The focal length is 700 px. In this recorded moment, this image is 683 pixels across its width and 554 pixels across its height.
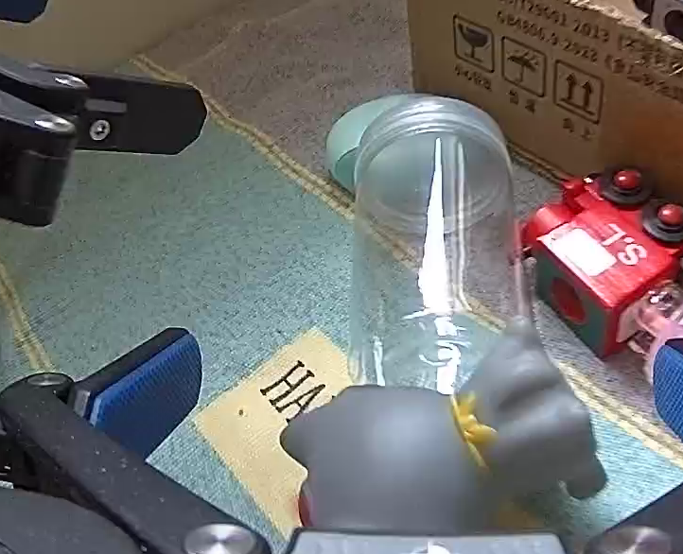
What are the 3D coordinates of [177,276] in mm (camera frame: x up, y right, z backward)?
(-1, -62, -261)

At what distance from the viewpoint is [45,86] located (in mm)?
131

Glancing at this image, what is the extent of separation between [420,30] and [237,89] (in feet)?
0.327

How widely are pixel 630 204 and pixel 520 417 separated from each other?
12.5cm

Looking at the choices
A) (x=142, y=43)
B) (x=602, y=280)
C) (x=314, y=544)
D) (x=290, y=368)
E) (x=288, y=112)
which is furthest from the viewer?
(x=142, y=43)

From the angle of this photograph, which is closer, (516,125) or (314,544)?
(314,544)

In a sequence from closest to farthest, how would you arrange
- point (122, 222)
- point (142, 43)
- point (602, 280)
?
point (602, 280), point (122, 222), point (142, 43)

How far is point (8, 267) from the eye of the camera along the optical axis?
10.77 inches

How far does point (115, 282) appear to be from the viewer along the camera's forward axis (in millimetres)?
262

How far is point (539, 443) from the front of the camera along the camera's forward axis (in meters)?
0.120

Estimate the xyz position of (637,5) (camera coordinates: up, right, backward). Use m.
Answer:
(0.124, 0.135, -0.287)

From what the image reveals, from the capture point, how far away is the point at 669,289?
0.639 ft

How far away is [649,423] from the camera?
0.645ft

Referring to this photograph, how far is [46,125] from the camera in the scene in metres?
0.113

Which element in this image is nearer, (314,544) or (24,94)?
(314,544)

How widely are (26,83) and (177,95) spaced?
4.8cm

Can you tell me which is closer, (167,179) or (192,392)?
(192,392)

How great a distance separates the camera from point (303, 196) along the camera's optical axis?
280 millimetres

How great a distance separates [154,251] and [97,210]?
1.65 inches

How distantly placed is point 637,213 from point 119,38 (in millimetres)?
291

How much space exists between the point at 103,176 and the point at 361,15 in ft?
0.517

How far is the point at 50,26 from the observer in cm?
33.6

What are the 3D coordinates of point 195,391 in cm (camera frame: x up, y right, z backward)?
(-2.2, -2.7, -12.8)
